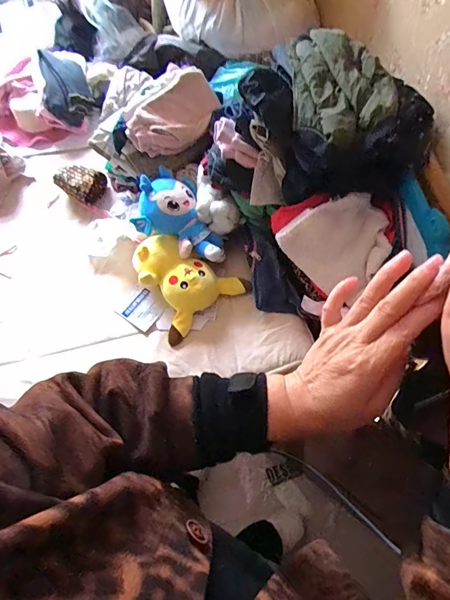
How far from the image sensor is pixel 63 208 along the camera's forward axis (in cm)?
120.1

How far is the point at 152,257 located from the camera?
100.9cm

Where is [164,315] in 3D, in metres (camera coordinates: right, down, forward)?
(-0.163, 0.042, 1.021)

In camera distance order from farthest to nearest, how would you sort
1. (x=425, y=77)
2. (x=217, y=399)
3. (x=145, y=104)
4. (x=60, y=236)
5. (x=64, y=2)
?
(x=64, y=2), (x=60, y=236), (x=145, y=104), (x=425, y=77), (x=217, y=399)

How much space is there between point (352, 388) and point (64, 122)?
1.403 metres

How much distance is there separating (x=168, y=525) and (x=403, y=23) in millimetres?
1123

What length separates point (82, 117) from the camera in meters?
1.337

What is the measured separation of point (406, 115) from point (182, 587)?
2.807 ft

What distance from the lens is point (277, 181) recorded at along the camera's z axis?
3.094 ft

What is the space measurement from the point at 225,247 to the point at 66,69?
90.9cm

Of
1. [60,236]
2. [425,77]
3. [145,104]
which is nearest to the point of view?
[425,77]

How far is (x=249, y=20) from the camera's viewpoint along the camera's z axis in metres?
1.115

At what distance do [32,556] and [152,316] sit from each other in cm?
86.5

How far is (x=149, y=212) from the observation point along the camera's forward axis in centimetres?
98.2

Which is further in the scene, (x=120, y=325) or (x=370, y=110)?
(x=120, y=325)

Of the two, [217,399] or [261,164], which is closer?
[217,399]

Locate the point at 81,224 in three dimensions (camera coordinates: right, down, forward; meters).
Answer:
(-0.443, -0.233, 1.175)

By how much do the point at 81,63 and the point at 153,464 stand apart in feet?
5.098

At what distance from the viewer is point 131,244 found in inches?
44.28

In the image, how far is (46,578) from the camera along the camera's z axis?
0.560 feet

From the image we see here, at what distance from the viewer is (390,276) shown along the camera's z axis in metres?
0.289

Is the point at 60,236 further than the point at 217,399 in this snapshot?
Yes

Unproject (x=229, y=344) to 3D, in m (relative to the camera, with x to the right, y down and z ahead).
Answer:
(0.013, 0.117, 1.003)
